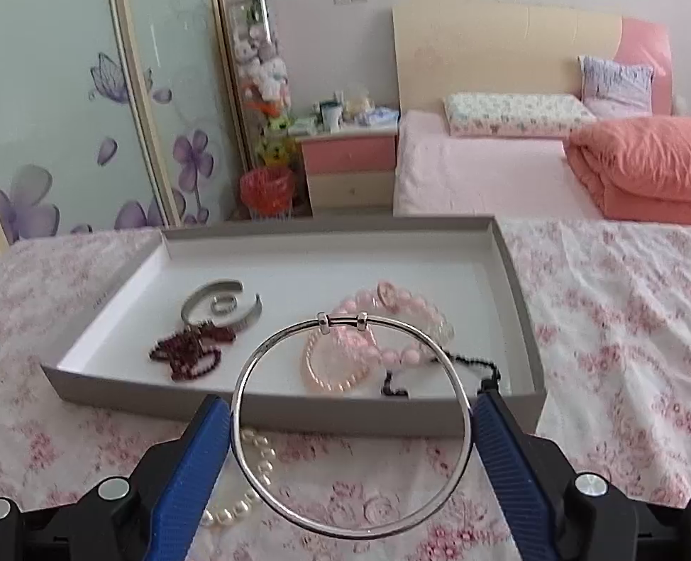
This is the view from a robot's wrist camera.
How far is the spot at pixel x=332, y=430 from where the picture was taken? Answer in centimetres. It's roughly 22.8 cm from the lens.
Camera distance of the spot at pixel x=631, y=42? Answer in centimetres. Somewhere near 162.9 cm.
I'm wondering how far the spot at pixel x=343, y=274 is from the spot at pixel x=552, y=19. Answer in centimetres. Roughly 208.8 cm.
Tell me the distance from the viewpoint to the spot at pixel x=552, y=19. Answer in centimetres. About 168.5 cm from the camera.
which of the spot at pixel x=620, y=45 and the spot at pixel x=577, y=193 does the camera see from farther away The spot at pixel x=620, y=45, it's more distant.
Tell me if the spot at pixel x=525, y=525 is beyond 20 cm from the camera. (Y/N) N
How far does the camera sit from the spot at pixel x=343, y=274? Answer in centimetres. It's 36.8 cm away.
